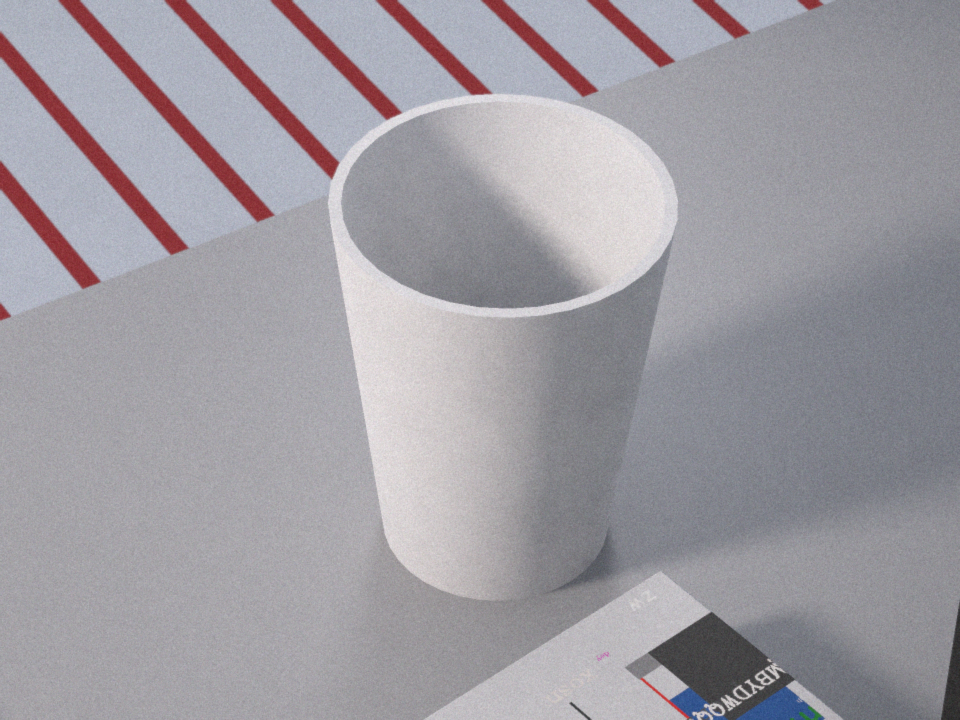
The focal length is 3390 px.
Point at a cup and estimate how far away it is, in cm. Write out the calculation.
Location: (500, 386)
Opposite edges: (483, 95), (568, 581)
Size in the image = √((568 - 483)² + (581 - 95)²) = 493 px
Physical size ≈ 12.2 cm
Depth = focal length · physical size / size in the image = 3390 · 12.2 / 493 = 83.9 cm
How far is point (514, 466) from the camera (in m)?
0.793
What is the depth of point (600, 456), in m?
0.806
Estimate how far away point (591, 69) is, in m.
2.112
